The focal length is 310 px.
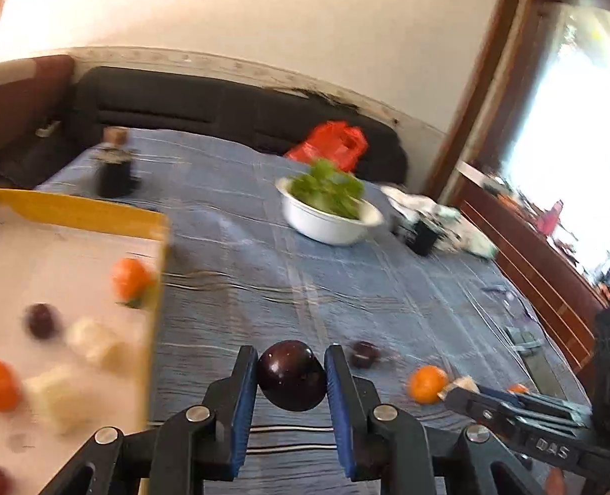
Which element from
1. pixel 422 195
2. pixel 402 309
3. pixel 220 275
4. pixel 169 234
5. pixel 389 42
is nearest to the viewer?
pixel 220 275

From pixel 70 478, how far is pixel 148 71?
67.70 inches

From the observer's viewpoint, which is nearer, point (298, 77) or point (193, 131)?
point (193, 131)

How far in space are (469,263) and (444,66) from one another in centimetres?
167.1

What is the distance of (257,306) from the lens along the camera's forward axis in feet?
0.916

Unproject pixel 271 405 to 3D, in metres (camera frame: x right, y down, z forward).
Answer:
(-0.024, 0.115, 0.202)

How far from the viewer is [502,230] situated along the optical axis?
1.129m

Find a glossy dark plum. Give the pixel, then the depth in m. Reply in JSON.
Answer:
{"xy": [291, 375], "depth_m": 0.104}

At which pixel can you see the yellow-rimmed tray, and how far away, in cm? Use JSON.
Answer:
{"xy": [58, 205], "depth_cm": 24.8}

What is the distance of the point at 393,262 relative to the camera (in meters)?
0.453

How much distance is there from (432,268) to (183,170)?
450 mm

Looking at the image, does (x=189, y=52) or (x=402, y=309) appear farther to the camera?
(x=189, y=52)

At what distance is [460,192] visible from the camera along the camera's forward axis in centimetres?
144.3

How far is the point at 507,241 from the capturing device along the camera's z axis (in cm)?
109.3

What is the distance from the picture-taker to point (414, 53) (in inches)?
60.20

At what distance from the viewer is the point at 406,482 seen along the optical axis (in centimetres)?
5.0

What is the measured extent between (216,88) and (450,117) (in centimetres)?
148.4

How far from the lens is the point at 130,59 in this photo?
49.78 inches

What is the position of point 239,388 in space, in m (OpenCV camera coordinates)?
(-0.021, 0.045, 0.089)
